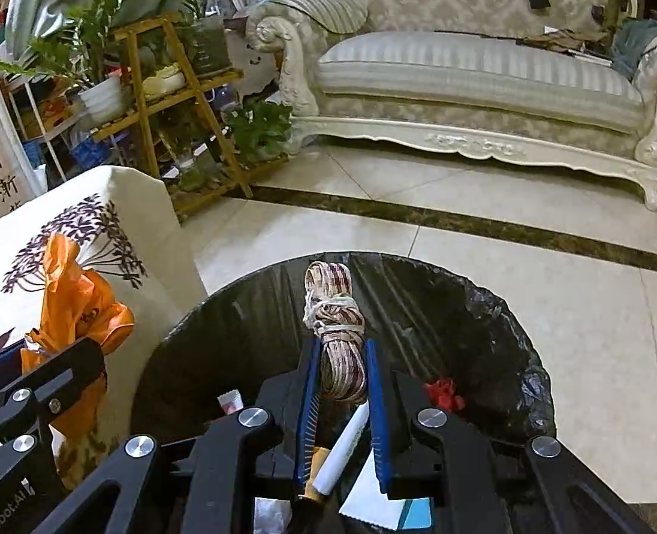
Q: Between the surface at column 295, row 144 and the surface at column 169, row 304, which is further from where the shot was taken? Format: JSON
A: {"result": "surface at column 295, row 144"}
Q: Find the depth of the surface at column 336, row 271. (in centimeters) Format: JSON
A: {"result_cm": 13.8}
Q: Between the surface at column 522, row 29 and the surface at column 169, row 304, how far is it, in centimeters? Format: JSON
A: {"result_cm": 182.9}
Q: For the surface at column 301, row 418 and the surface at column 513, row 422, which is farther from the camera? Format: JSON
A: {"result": "surface at column 513, row 422"}
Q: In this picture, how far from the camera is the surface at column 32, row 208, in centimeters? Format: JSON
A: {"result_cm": 31.8}
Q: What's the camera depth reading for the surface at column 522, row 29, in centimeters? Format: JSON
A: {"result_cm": 128.8}
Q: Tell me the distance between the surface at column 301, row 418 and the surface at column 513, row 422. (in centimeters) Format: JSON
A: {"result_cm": 17.7}
